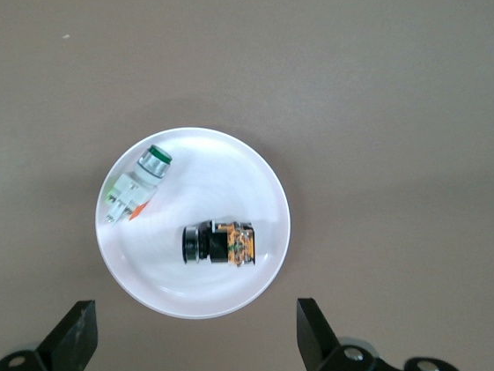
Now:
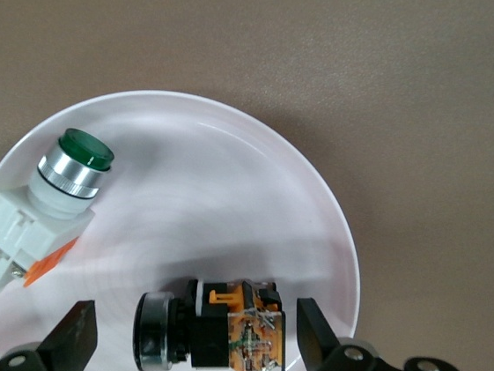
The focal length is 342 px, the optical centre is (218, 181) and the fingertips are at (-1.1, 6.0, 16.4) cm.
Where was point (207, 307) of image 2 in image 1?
[217, 230]
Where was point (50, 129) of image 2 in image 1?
[142, 145]
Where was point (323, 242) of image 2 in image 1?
[274, 204]
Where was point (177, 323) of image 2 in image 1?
[203, 238]
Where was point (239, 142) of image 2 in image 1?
[233, 152]
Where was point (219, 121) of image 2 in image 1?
[223, 142]
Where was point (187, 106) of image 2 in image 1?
[207, 135]
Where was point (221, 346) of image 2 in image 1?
[224, 248]
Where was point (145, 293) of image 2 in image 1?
[185, 226]
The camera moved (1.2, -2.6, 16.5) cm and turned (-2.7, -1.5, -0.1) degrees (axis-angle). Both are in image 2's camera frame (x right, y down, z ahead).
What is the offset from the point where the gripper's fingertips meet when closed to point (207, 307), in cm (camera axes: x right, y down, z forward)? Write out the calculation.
Same point in image 1: (217, 230)
Lens distortion: small
Corrected for the turn = (217, 230) rotated by (2.7, 1.5, 0.1) degrees = (226, 214)
Shift in y = 214 − 307 = -93 px
Pixels from centre = 214 − 181 = 33 px
Depth = (focal length × move down − pixels from centre × move ahead) / shift = (342 × (-2.6) − 33 × 16.5) / (-93) = (-889.2 − 544.5) / (-93) = -1433.7 / (-93) = 15.4 cm
Right of the camera = (x − centre x) × depth / focal length = (207 − 218) × 15.4 / 342 = -0.5 cm
Down from the camera = (y − centre y) × depth / focal length = (307 − 181) × 15.4 / 342 = 5.7 cm
From the fingertips = (right, down, depth) − fingertips = (-0.5, 5.7, 15.4) − (-1.1, 6.0, 16.4) = (0.6, -0.3, -1.0) cm
Would closing now pinch that exact spot? yes
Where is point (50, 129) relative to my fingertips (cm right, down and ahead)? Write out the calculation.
Same point in image 1: (142, 145)
Lens distortion: small
Corrected for the turn = (142, 145) rotated by (2.7, 1.5, 0.1) degrees = (151, 129)
Shift in x = 151 − 50 = 101 px
Pixels from centre = 151 − 218 = -67 px
Depth = (focal length × move right − pixels from centre × move ahead) / shift = (342 × 1.2 − (-67) × 16.5) / 101 = (410.4 − (-1105.5)) / 101 = 1515.9 / 101 = 15.0 cm
Right of the camera = (x − centre x) × depth / focal length = (50 − 218) × 15.0 / 342 = -7.4 cm
Down from the camera = (y − centre y) × depth / focal length = (129 − 181) × 15.0 / 342 = -2.3 cm
From the fingertips = (right, down, depth) − fingertips = (-7.4, -2.3, 15.0) − (-1.1, 6.0, 16.4) = (-6.3, -8.3, -1.4) cm
Would closing now pinch that exact spot? no
